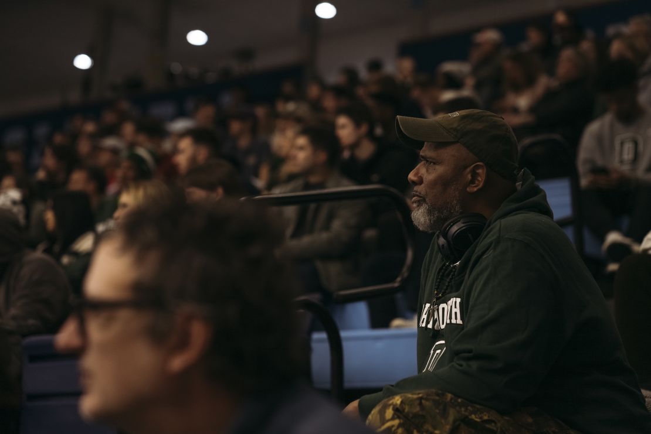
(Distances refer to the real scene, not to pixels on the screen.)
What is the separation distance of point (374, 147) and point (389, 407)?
3680 mm

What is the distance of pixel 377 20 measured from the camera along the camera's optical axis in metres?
17.3

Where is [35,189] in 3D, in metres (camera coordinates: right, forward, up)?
(-2.41, 6.54, 0.23)

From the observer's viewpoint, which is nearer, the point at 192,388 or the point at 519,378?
the point at 192,388

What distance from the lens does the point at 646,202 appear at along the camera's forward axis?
4.01m

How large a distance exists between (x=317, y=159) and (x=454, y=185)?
251cm

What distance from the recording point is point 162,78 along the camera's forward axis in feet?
51.1

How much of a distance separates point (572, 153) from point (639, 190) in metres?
0.54

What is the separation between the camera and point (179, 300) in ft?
3.31

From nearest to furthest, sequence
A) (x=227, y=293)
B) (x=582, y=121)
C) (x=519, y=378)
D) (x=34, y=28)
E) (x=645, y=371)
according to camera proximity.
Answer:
(x=227, y=293), (x=519, y=378), (x=645, y=371), (x=582, y=121), (x=34, y=28)

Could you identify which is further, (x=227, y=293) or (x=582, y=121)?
(x=582, y=121)

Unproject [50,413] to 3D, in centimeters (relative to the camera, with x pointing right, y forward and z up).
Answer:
(-117, 336, -84)

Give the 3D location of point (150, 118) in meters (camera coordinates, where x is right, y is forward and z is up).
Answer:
(-1.84, 8.26, 1.03)

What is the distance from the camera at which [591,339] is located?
72.0 inches

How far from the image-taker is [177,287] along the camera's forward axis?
39.7 inches

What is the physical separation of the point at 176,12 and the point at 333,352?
15992 millimetres

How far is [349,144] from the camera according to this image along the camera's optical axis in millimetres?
5328

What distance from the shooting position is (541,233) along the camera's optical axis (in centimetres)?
188

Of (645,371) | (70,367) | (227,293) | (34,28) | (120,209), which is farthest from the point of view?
(34,28)

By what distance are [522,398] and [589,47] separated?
5562 millimetres

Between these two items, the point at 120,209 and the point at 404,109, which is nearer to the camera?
the point at 120,209

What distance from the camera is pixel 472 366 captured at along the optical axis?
176 centimetres

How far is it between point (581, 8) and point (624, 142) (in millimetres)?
5319
